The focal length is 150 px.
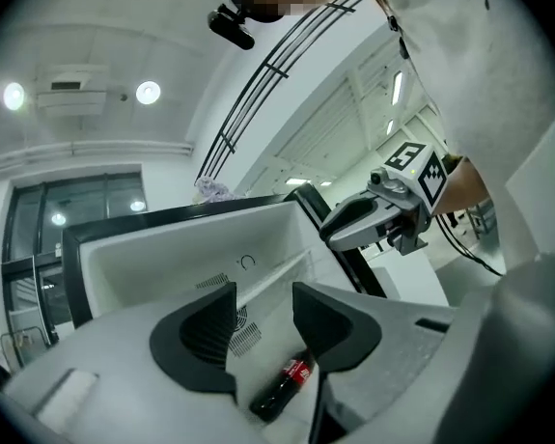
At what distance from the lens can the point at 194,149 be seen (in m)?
3.526

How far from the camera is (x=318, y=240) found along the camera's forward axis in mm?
344

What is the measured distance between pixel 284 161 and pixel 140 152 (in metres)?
3.824

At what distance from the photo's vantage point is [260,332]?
33.3cm

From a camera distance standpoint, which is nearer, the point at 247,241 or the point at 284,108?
the point at 247,241

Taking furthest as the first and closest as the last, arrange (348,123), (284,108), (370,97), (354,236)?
(348,123) > (370,97) > (284,108) > (354,236)

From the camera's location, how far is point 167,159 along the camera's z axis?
3.233 m

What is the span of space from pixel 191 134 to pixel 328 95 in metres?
3.717

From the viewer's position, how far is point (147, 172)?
271.6 cm

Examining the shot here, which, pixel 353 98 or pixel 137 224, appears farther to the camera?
pixel 353 98

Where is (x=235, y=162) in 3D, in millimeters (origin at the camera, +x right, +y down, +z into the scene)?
(-774, -1089, 2470)

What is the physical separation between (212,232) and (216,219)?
0.101 ft

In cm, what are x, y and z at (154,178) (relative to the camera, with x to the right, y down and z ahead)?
(-300.1, -105.5, 280.3)

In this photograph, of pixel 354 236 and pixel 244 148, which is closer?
pixel 354 236

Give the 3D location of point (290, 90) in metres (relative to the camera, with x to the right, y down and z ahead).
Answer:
(0.198, -1.834, 1.588)

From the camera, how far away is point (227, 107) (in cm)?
244.5

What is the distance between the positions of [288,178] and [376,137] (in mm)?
3626

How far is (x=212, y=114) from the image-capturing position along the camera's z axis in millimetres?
2793

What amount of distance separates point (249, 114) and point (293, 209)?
2620 millimetres

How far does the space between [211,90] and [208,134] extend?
114.5cm

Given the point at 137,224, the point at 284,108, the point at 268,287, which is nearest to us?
the point at 137,224

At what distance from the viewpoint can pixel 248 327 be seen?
32.3 centimetres

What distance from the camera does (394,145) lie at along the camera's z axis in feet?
15.170
